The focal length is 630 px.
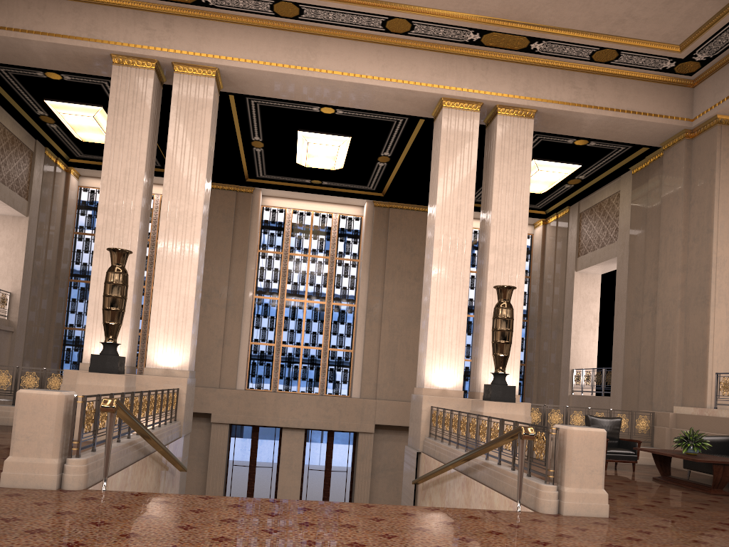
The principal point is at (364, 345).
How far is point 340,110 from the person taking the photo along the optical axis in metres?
12.6

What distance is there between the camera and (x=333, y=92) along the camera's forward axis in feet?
37.6

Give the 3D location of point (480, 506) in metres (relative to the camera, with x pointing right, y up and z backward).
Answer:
(1.36, -1.88, -7.34)

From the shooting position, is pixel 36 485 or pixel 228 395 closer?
pixel 36 485

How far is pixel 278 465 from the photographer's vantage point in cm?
1750

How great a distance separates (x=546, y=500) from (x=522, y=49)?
342 inches

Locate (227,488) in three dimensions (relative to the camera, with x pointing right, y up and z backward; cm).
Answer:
(-378, -395, -1728)

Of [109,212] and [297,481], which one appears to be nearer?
[109,212]

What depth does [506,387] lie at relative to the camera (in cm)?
974

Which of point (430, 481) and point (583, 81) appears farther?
point (583, 81)

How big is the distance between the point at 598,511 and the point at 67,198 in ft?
52.7

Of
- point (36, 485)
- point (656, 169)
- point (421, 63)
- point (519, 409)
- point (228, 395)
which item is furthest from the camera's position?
point (228, 395)

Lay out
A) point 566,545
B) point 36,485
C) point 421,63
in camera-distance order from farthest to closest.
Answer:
point 421,63 → point 36,485 → point 566,545

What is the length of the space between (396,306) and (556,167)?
576 centimetres

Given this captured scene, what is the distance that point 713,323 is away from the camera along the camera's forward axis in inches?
435

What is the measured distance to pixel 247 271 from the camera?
1751cm

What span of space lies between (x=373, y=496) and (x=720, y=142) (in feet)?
39.4

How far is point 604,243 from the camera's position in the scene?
1525 cm

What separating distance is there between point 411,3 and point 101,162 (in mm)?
10247

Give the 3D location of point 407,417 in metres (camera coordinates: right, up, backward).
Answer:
(1.20, -2.01, -17.44)

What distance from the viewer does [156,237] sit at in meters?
17.8

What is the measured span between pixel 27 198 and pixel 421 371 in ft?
34.4

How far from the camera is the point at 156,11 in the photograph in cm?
1067
